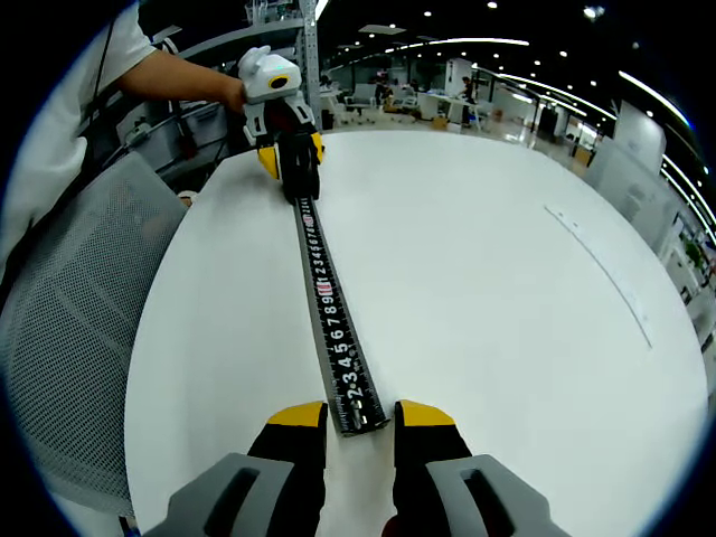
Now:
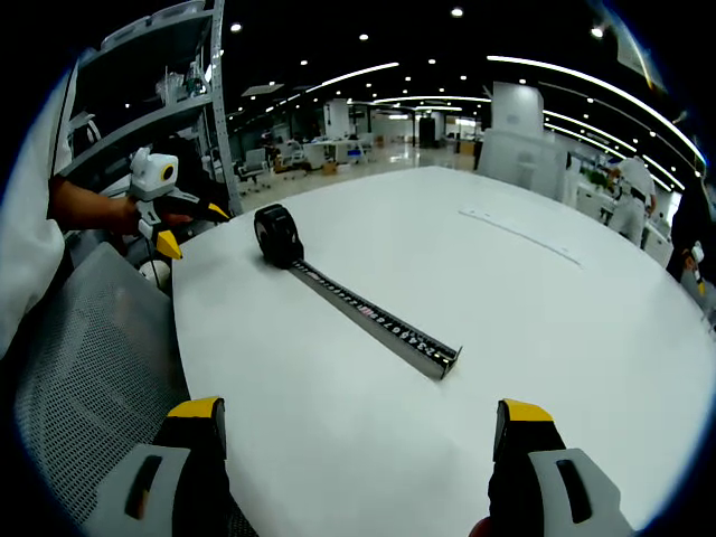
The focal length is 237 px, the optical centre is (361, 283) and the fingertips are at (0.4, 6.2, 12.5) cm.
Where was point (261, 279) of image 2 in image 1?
[266, 208]
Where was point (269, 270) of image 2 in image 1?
[278, 200]
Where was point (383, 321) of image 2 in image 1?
[331, 313]
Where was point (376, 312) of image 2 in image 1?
[334, 296]
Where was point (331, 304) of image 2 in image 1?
[301, 262]
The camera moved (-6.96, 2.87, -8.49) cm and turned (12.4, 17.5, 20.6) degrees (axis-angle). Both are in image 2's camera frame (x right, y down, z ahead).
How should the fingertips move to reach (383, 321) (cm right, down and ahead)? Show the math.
In image 1: (331, 313)
Lens distortion: small
With the camera's turn undone = (331, 313) rotated by (-12.4, -17.5, -20.6) degrees = (274, 396)
Parallax in x = 274 − 383 = -109 px
Pixels from centre = 274 − 361 = -87 px
Depth = (focal length × move right − pixels from centre × move ahead) / parallax = (237 × (-6.96) − (-87) × (-8.49)) / (-109) = (-1649.52 − 738.63) / (-109) = -2388.15 / (-109) = 21.9 cm
Right of the camera = (x − centre x) × depth / focal length = (383 − 361) × 21.9 / 237 = 2.0 cm
Down from the camera = (y − centre y) × depth / focal length = (321 − 283) × 21.9 / 237 = 3.5 cm
Offset = (right, down, depth) − fingertips = (2.0, 3.5, 21.9) − (0.4, 6.2, 12.5) = (1.6, -2.7, 9.4) cm
Between the fingers? no
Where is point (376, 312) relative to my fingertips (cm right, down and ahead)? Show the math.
In image 1: (334, 296)
Lens distortion: small
With the camera's turn undone = (334, 296) rotated by (-12.4, -17.5, -20.6) degrees = (271, 376)
Parallax in x = 271 − 376 = -105 px
Pixels from centre = 271 − 361 = -90 px
Depth = (focal length × move right − pixels from centre × move ahead) / parallax = (237 × (-6.96) − (-90) × (-8.49)) / (-105) = (-1649.52 − 764.1) / (-105) = -2413.62 / (-105) = 23.0 cm
Right of the camera = (x − centre x) × depth / focal length = (376 − 361) × 23.0 / 237 = 1.5 cm
Down from the camera = (y − centre y) × depth / focal length = (312 − 283) × 23.0 / 237 = 2.8 cm
Offset = (right, down, depth) − fingertips = (1.5, 2.8, 23.0) − (0.4, 6.2, 12.5) = (1.1, -3.4, 10.5) cm
Between the fingers? no
